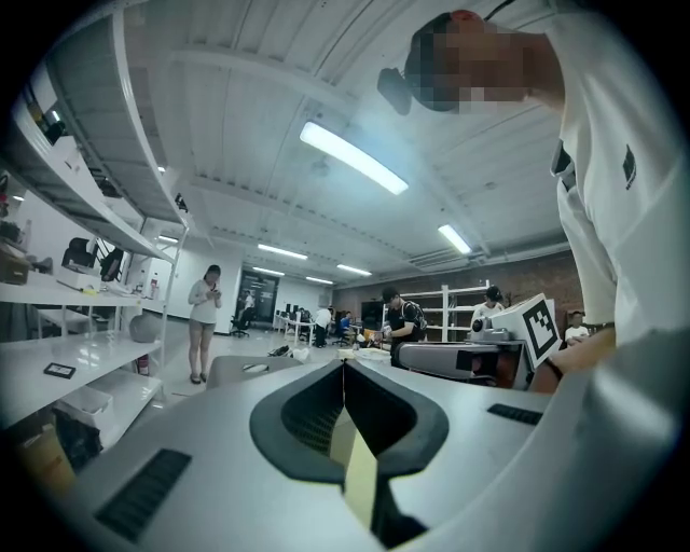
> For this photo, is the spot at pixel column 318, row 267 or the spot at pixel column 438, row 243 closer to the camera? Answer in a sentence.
Checking the spot at pixel column 318, row 267 against the spot at pixel column 438, row 243, the one with less depth is the spot at pixel column 438, row 243.
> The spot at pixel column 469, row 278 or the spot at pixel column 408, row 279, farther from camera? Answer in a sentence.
For the spot at pixel column 469, row 278 versus the spot at pixel column 408, row 279, the deeper object is the spot at pixel column 408, row 279.
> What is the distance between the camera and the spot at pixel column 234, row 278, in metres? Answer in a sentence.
The camera is separated from the spot at pixel column 234, row 278 by 4.84 m.
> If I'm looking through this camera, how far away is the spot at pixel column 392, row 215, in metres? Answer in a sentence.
Looking through the camera, the spot at pixel column 392, row 215 is about 2.79 m away.
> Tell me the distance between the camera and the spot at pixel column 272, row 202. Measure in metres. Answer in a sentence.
The photo places the spot at pixel column 272, row 202 at a depth of 2.55 m.
